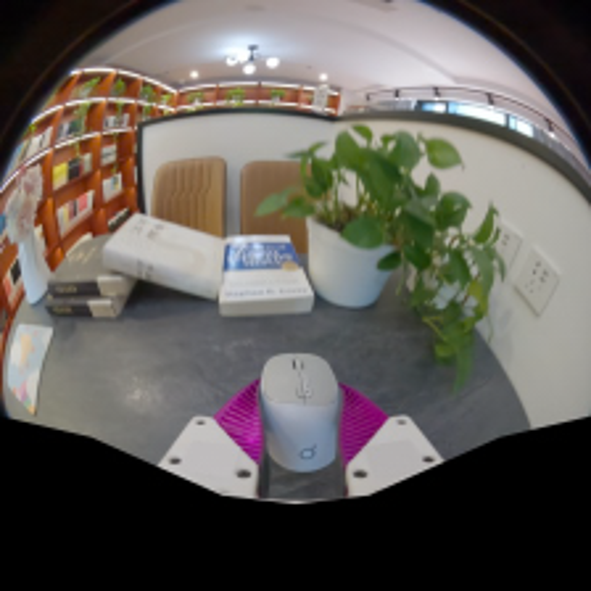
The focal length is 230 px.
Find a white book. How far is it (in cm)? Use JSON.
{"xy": [262, 275], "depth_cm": 37.0}
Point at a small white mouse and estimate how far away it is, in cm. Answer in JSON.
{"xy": [310, 402], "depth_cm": 11.2}
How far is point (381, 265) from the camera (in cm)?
30.6
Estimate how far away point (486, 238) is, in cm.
22.4
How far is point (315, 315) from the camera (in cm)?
35.6
